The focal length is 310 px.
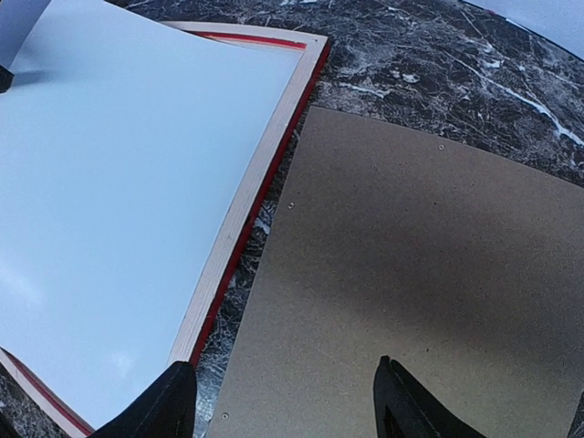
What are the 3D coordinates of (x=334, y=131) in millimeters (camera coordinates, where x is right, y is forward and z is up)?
(41, 246, 72)

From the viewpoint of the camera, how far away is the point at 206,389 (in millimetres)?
210

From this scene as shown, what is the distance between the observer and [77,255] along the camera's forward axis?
25.7 centimetres

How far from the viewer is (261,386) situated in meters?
0.203

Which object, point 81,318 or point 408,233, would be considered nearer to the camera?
point 408,233

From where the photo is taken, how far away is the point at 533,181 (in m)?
0.210

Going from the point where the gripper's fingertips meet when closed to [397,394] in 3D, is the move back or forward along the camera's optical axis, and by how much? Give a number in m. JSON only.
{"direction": "back", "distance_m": 0.021}

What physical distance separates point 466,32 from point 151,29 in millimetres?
367

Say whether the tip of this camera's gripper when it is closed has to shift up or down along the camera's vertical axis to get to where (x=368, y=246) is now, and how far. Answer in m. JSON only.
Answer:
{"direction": "up", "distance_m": 0.033}

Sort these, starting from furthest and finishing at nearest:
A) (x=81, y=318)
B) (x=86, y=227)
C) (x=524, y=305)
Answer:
(x=86, y=227) > (x=81, y=318) > (x=524, y=305)

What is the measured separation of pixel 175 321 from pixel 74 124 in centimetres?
25.5

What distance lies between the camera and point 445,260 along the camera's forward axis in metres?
0.207

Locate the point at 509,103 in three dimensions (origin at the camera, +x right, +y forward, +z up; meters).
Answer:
(0.220, 0.235, 0.113)

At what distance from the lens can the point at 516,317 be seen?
186mm

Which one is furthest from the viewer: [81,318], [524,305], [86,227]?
[86,227]

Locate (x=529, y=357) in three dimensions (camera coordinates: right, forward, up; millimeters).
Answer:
(192, 176, -107)

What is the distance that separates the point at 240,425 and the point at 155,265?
144 millimetres

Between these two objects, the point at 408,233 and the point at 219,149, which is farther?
the point at 219,149

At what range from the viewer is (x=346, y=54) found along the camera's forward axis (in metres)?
0.272

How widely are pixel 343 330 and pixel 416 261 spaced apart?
0.236ft

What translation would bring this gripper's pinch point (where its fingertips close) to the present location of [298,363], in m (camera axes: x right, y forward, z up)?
(0.010, 0.110, -0.049)

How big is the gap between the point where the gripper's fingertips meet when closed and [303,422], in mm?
135

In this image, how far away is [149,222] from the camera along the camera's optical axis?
0.254m

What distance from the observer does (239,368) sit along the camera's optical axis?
20.9cm

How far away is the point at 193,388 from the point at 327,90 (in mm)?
253

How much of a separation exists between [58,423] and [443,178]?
1.347ft

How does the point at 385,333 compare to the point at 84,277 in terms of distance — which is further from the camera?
the point at 84,277
